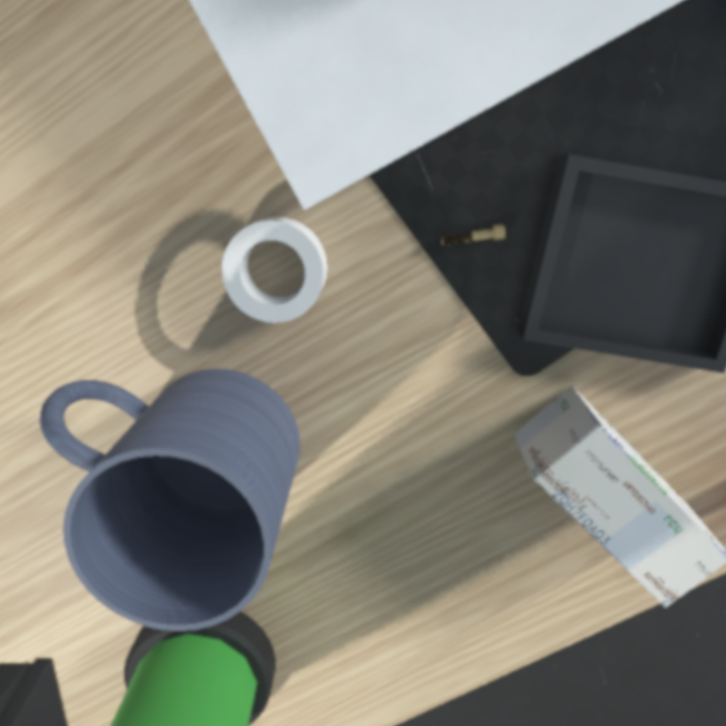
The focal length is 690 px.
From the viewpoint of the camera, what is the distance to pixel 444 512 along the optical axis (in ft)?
1.29

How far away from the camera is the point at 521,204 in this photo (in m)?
0.34

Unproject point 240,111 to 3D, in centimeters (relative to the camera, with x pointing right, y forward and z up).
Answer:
(-5.9, 33.2, 12.1)

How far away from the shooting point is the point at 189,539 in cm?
36.0

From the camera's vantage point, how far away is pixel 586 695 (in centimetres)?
120.8

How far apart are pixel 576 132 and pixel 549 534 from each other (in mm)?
220

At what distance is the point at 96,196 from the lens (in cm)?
34.6

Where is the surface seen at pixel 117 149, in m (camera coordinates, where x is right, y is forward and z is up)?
(-0.120, 0.339, 0.105)

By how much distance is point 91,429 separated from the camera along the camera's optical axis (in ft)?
1.26

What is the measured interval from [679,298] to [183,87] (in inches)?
10.50

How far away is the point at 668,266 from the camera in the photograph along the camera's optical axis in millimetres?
343

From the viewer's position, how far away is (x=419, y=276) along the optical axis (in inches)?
13.90

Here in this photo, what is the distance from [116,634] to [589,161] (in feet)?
1.26
